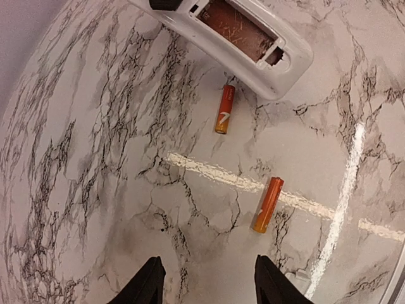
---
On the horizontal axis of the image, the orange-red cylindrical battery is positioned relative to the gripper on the right.
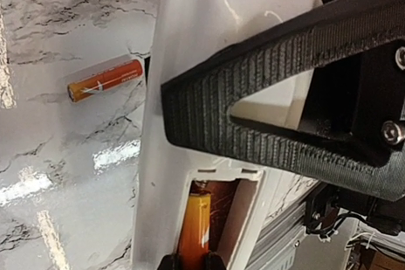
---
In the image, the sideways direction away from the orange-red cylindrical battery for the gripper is right.
